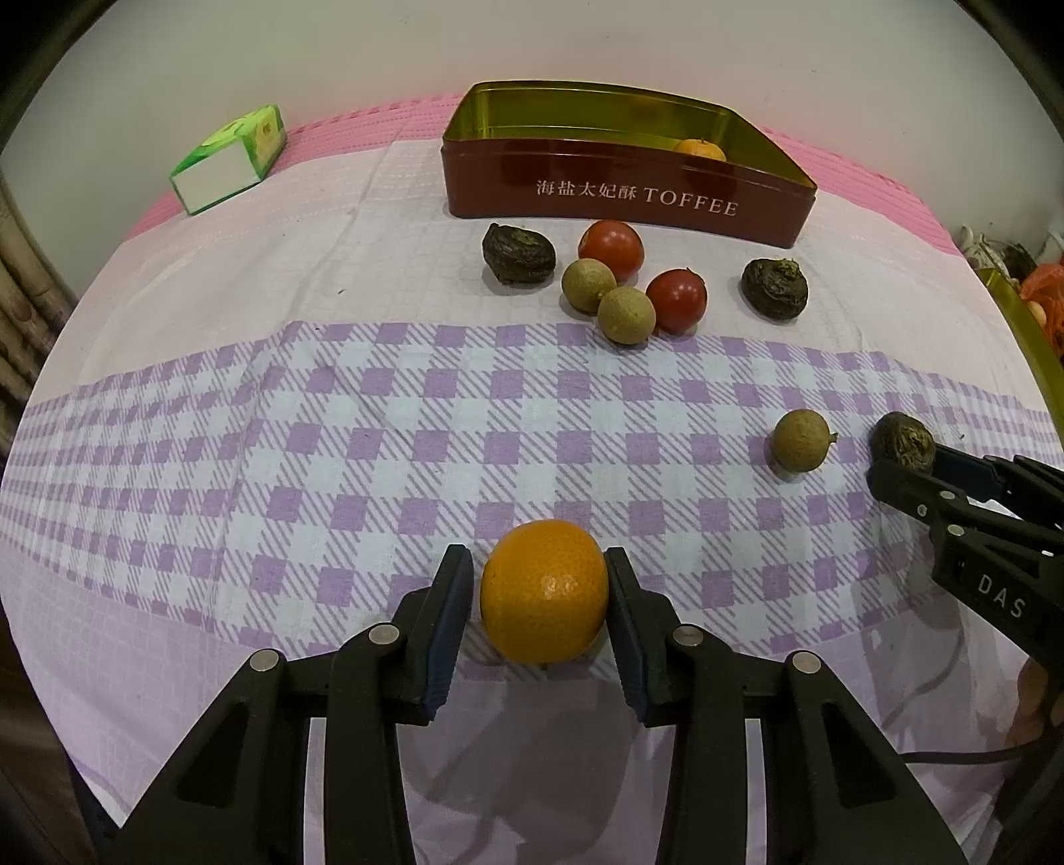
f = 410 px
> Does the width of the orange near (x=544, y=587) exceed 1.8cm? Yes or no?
yes
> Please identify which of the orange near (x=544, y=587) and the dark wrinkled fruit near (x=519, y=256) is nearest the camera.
orange
